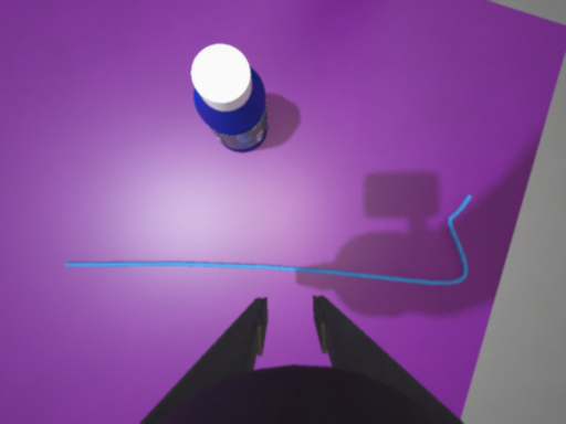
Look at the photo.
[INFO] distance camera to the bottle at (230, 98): 14.1 cm
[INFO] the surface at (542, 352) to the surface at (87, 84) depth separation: 77.8 cm
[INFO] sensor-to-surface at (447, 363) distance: 24.2 cm
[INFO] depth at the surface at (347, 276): 23.7 cm
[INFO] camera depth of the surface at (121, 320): 23.1 cm
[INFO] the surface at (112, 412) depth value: 23.2 cm
